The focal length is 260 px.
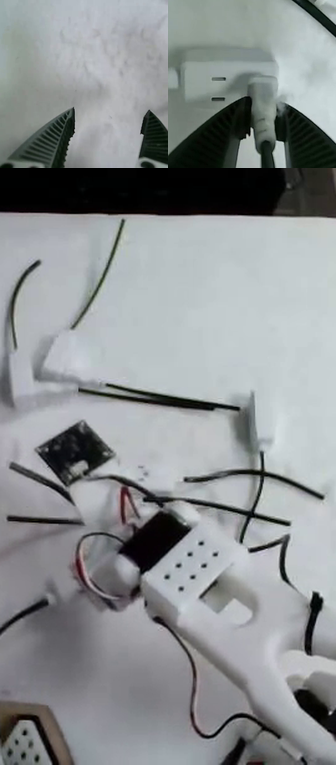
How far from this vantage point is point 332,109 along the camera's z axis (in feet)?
0.493

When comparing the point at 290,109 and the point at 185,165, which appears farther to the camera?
the point at 290,109

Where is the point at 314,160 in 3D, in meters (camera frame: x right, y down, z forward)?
(0.022, 0.028, 0.092)

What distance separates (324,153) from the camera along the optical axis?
0.313ft

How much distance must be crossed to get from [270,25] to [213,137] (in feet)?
0.232

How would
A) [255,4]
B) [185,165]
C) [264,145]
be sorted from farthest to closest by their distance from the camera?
[255,4] > [264,145] > [185,165]

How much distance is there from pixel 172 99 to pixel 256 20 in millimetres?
70

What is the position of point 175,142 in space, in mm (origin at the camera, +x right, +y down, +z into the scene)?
(-47, 36, 168)

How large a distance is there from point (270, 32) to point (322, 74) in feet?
0.125

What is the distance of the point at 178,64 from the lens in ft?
0.514

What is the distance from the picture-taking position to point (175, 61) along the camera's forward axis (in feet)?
0.513

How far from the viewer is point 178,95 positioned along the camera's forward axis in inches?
6.34

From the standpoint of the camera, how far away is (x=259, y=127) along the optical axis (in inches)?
4.65

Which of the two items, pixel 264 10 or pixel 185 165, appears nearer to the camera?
pixel 185 165

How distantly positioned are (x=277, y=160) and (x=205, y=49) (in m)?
0.080

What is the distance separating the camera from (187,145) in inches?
4.00

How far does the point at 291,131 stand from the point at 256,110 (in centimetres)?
2.1

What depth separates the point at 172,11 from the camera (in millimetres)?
150

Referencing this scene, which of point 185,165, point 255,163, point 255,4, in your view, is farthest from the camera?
point 255,163

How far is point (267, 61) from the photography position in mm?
141

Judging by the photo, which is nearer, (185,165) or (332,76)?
(185,165)

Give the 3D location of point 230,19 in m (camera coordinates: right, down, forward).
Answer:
(-0.012, -0.036, 0.146)
